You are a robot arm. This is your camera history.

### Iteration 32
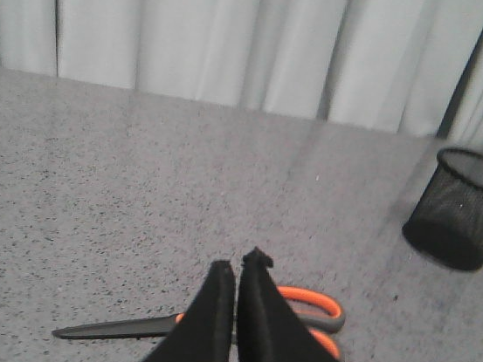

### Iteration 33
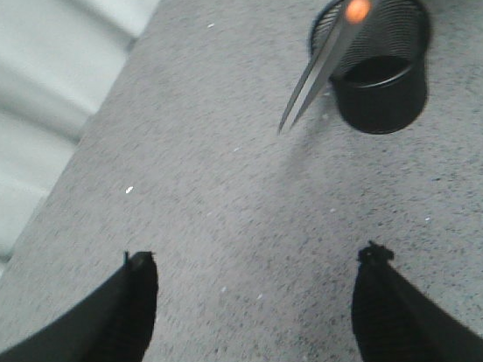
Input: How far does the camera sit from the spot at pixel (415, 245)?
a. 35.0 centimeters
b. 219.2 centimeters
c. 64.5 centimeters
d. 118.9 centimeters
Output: a
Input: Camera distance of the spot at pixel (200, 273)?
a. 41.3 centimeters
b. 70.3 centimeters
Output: a
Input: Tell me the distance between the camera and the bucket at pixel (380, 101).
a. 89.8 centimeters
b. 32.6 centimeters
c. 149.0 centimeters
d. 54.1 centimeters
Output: b
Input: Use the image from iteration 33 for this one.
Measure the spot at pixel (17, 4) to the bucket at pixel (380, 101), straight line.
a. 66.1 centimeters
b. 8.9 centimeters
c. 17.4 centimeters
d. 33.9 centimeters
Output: d
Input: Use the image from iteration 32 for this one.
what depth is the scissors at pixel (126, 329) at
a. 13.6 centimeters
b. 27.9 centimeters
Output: b
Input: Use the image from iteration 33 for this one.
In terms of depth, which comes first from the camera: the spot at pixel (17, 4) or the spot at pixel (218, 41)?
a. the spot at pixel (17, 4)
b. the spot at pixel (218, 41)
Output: a
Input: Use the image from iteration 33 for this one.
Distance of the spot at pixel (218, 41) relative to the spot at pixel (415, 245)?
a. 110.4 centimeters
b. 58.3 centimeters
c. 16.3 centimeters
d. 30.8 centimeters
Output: d
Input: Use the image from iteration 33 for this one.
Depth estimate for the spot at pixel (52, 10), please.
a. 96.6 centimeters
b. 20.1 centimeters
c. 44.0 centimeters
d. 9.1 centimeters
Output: c
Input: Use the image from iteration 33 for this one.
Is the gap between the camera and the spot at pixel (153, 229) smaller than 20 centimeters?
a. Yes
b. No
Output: b
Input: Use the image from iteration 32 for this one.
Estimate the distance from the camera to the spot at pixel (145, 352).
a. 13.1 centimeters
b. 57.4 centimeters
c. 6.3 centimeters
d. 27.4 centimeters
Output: d
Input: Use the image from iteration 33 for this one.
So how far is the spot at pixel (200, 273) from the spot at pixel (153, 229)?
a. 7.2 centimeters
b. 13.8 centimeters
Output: a
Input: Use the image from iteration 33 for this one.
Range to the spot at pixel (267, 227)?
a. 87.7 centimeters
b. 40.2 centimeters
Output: b
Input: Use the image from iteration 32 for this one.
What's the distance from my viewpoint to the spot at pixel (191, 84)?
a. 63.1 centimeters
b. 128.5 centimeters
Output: a
